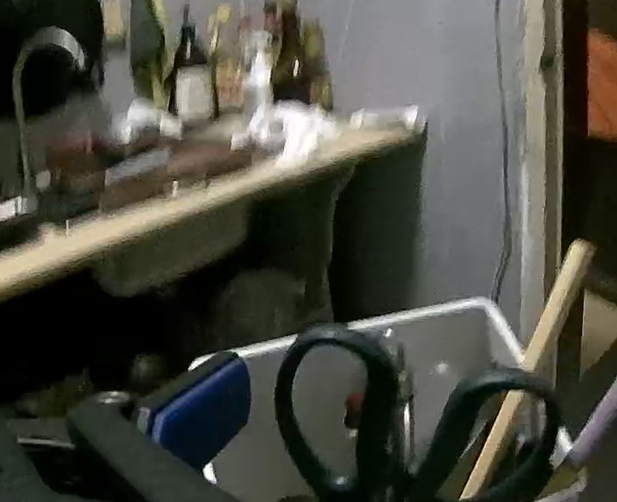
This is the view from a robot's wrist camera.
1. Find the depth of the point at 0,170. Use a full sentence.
From where the picture was taken, the point at 0,170 is about 117.3 centimetres away.
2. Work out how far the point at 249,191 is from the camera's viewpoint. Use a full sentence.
As far as I can tell, the point at 249,191 is 98.2 centimetres from the camera.
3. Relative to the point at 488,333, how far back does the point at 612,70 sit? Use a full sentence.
The camera's distance to the point at 612,70 is greater than its distance to the point at 488,333 by 135.8 centimetres.
